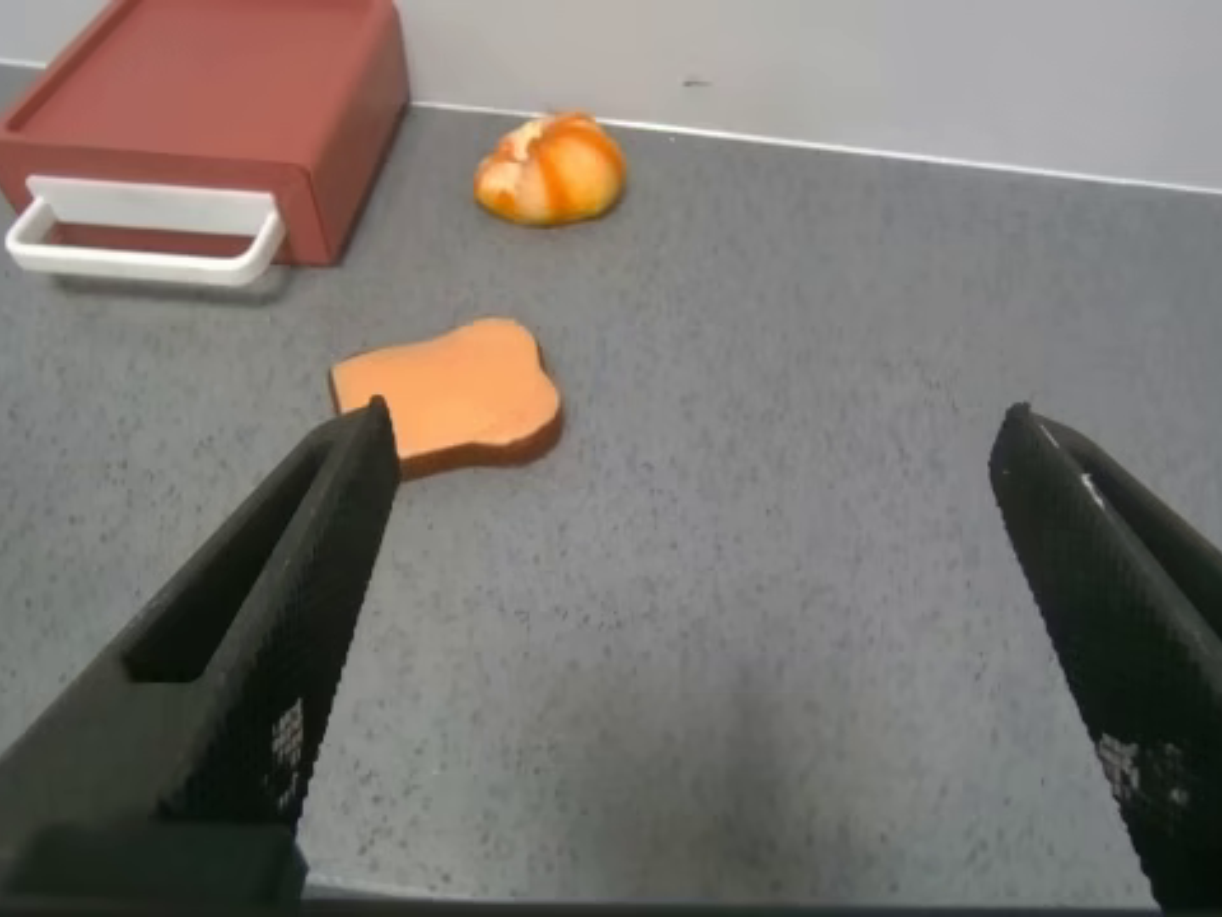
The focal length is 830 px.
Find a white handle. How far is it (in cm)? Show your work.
Pixel: (90, 202)
Edges: (17, 222), (279, 241)
Size in the image = sqrt((279 - 17)^2 + (241 - 222)^2) = 263 px
Physical size ≈ 15.5 cm
Depth = focal length * physical size / size in the image = 830 * 15.5 / 263 = 48.9 cm
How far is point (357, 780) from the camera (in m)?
0.347
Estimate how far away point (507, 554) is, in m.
0.416
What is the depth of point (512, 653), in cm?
38.5
